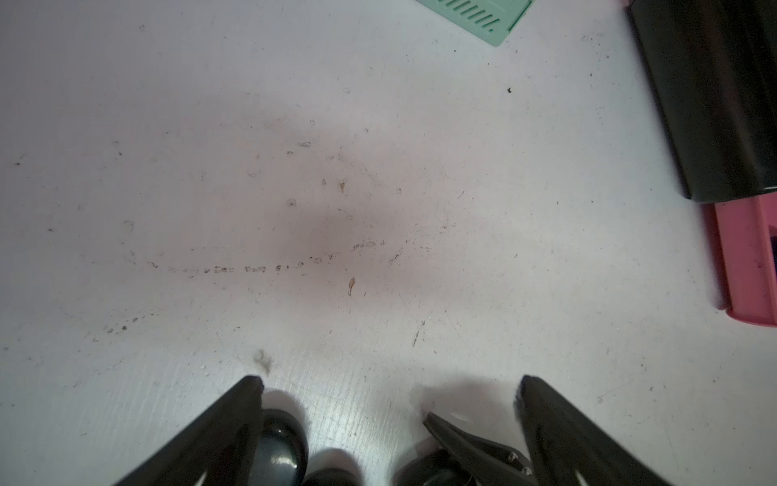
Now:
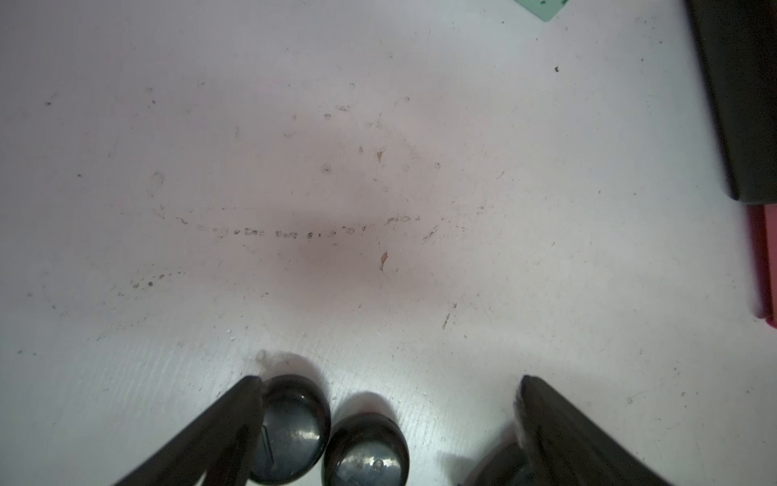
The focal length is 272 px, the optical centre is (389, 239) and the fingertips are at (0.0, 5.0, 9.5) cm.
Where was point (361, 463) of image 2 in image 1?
out of view
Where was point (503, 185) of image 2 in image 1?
[464, 204]
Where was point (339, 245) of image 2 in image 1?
[307, 274]
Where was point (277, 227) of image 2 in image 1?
[245, 262]
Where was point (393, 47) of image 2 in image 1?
[351, 83]
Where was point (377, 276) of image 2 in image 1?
[346, 301]
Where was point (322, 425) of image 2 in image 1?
[298, 453]
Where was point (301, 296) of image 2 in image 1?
[272, 327]
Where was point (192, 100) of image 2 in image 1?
[158, 148]
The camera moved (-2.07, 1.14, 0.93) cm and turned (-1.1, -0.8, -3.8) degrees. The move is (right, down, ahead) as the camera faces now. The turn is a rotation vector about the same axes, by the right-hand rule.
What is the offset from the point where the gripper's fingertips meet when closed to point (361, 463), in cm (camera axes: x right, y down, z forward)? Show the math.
Match in image 1: out of view, so can't triangulate
Depth by eye ≈ 14.8 cm
Right of the camera ≈ -1.6 cm
Down from the camera ≈ 11.4 cm
Offset = (right, down, depth) − fingertips = (-1.6, 11.4, 14.8) − (0.0, 5.0, 9.5) = (-1.6, 6.4, 5.3) cm
Is that point where the fingertips would close? no
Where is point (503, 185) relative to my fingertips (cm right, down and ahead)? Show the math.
Match in image 1: (464, 204)
Lens distortion: small
With the camera's turn undone = (464, 204) rotated by (1.1, 0.8, 3.8) degrees = (471, 204)
Shift in x = 471 − 503 = -32 px
Pixels from centre = 471 − 389 = 82 px
Depth = (focal length × move right − pixels from centre × move ahead) / shift = (272 × (-2.07) − 82 × 0.93) / (-32) = (-563.04 − 76.26) / (-32) = -639.3 / (-32) = 20.0 cm
Right of the camera ≈ 8.4 cm
Down from the camera ≈ -3.7 cm
Offset = (right, down, depth) − fingertips = (8.4, -3.7, 20.0) − (0.0, 5.0, 9.5) = (8.4, -8.7, 10.5) cm
Is that point where the fingertips would close? no
